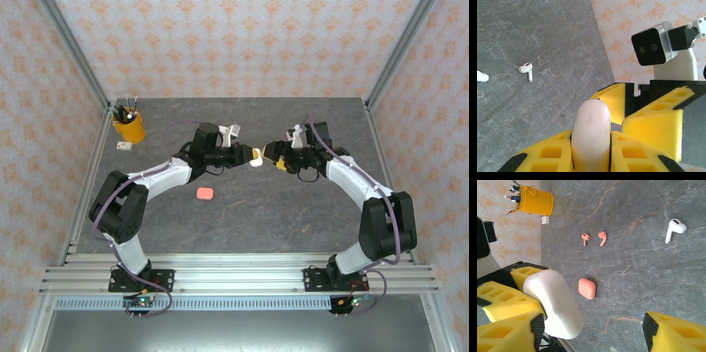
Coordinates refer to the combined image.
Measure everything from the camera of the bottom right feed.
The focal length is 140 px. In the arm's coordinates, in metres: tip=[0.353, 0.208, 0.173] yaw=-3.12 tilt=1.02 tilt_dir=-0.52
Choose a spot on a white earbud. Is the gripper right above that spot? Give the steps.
White earbud: at (674, 228)
Going straight down, the gripper lands at: (689, 291)
Error right in the image: about -0.010 m
Error up in the image: about 0.083 m
Image right, in the arm's axes = (cos(yaw), sin(yaw)) = (cos(-3.12), sin(-3.12)) = (-1.000, -0.022)
Image up, in the arm's axes = (-sin(yaw), cos(yaw)) = (0.022, -1.000)
Move = error right * image right + error up * image up = -0.010 * (-1.000, -0.022) + 0.083 * (0.022, -1.000) = (0.012, -0.083) m
Target = tip + move = (0.353, 0.208) + (0.012, -0.083) = (0.365, 0.125) m
Length of the move = sqrt(0.012^2 + (-0.083)^2) = 0.084 m
Lined up (within 0.02 m)? 0.084 >= 0.02, so no
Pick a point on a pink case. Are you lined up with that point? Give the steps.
Pink case: at (587, 288)
Going straight down, the gripper lands at: (689, 291)
Error right in the image: about -0.209 m
Error up in the image: about -0.022 m, ignoring height (the point only appears above the landing spot because of the viewpoint)
Image right, in the arm's axes = (cos(yaw), sin(yaw)) = (cos(-3.12), sin(-3.12)) = (-1.000, -0.022)
Image up, in the arm's axes = (-sin(yaw), cos(yaw)) = (0.022, -1.000)
Move = error right * image right + error up * image up = -0.209 * (-1.000, -0.022) + (-0.022) * (0.022, -1.000) = (0.209, 0.027) m
Target = tip + move = (0.353, 0.208) + (0.209, 0.027) = (0.562, 0.235) m
Length of the move = sqrt(0.209^2 + 0.027^2) = 0.211 m
Lined up (within 0.02 m)? 0.211 >= 0.02, so no
